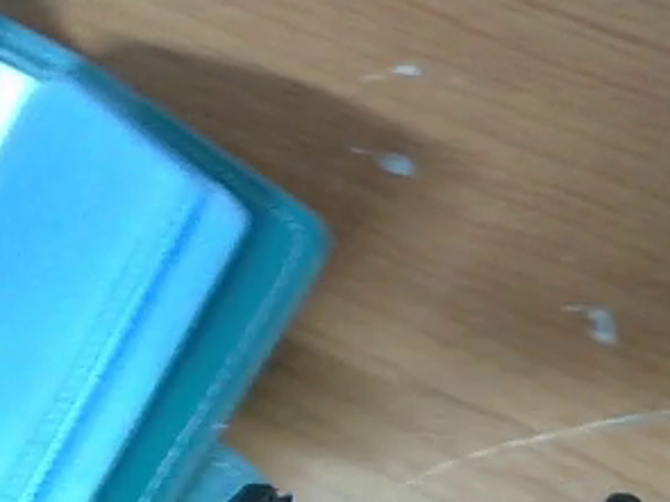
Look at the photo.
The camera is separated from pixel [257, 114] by 180 mm.
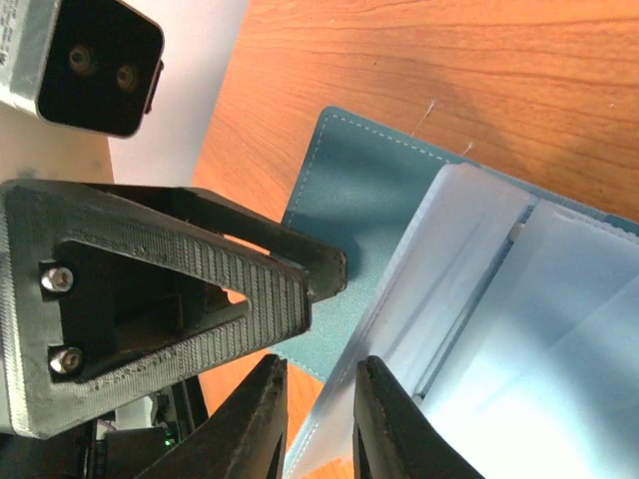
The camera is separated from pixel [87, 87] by 125 mm.
